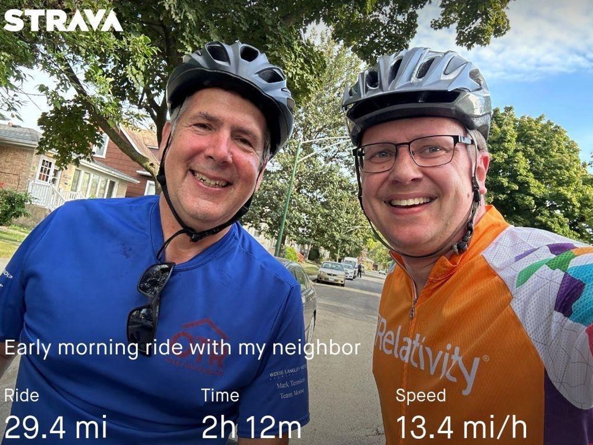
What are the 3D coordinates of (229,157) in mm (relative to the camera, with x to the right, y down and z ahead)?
(-315, -304, 1856)

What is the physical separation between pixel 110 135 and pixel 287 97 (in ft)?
32.9

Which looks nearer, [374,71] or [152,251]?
[152,251]

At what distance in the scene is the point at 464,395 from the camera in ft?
4.85

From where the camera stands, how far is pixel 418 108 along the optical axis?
191cm

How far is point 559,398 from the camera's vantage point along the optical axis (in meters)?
1.25

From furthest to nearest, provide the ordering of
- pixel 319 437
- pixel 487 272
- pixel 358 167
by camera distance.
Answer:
pixel 319 437
pixel 358 167
pixel 487 272

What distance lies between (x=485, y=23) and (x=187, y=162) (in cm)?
1211

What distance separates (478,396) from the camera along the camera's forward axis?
4.68 ft

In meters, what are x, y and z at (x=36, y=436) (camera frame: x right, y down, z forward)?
(-0.99, 0.81, 1.50)

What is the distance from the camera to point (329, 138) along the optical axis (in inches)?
701

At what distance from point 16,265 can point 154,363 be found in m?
0.80

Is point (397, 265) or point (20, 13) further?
point (20, 13)

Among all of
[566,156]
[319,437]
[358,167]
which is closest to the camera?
[358,167]

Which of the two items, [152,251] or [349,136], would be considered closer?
[152,251]

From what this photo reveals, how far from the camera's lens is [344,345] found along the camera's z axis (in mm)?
8189

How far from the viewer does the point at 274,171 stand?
896 inches

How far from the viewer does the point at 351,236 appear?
108ft

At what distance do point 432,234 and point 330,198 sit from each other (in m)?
22.7

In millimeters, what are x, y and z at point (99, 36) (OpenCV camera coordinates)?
(-3107, -2931, 6259)

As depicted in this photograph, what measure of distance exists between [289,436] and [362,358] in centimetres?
665

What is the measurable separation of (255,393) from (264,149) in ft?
3.89

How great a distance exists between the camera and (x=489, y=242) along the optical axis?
67.7 inches
